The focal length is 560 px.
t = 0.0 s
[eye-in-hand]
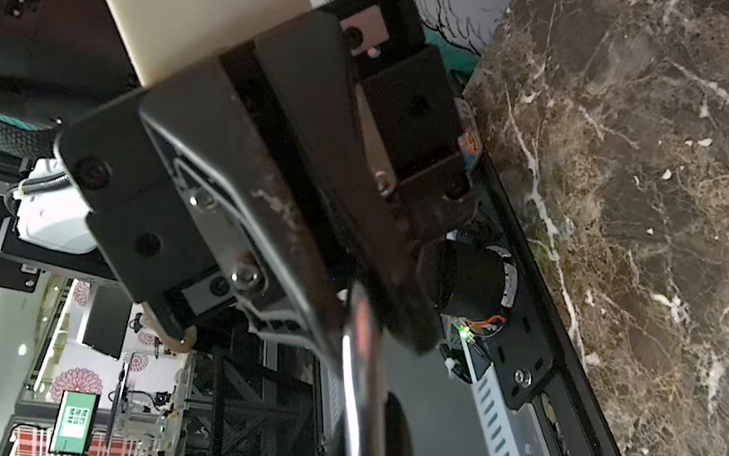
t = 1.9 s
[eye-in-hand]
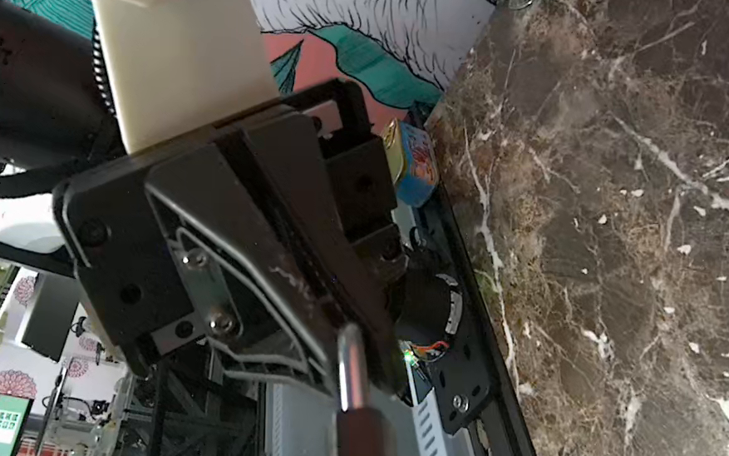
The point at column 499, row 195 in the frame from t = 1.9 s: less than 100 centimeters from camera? yes
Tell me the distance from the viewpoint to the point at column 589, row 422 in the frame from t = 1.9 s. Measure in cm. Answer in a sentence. From where the picture was taken, the point at column 589, row 422 in the frame from t = 1.9 s is about 36.8 centimeters away.
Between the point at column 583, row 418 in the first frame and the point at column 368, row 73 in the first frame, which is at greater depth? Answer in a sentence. Of the point at column 583, row 418 in the first frame and the point at column 368, row 73 in the first frame, the one sitting further away is the point at column 583, row 418 in the first frame.
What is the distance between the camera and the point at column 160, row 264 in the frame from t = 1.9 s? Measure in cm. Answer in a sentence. The scene depth at the point at column 160, row 264 in the frame from t = 1.9 s is 16.7 centimeters.
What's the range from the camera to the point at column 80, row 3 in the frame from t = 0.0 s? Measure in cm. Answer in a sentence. The point at column 80, row 3 in the frame from t = 0.0 s has a depth from the camera of 19.3 centimeters.
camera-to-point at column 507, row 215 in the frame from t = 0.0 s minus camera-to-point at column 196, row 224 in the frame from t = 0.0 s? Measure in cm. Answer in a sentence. The additional distance from the camera to the point at column 507, row 215 in the frame from t = 0.0 s, beyond the point at column 196, row 224 in the frame from t = 0.0 s, is 39.2 centimeters.
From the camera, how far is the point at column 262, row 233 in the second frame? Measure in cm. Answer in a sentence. From where the picture was taken, the point at column 262, row 233 in the second frame is about 13.0 centimeters away.
